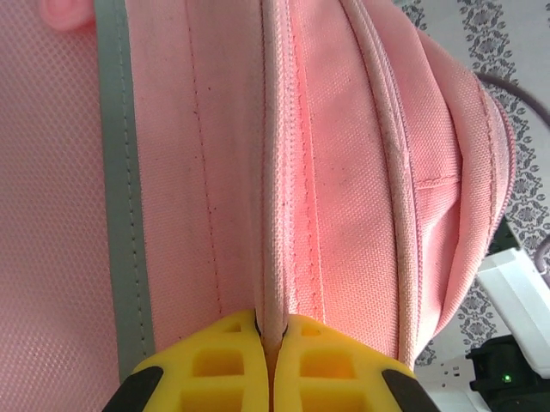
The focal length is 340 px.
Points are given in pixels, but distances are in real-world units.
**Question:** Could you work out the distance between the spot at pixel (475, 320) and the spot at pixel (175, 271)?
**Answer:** 84.3 centimetres

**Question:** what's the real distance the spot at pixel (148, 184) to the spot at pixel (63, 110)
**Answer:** 3.3 centimetres

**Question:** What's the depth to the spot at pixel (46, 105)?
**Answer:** 9.6 centimetres

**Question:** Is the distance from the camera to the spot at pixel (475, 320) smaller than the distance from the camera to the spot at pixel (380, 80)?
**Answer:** no

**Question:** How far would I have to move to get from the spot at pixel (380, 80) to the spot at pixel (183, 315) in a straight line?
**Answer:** 9.8 centimetres

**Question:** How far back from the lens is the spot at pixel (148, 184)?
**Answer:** 9.6 centimetres

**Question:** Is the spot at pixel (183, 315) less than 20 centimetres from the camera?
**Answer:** yes

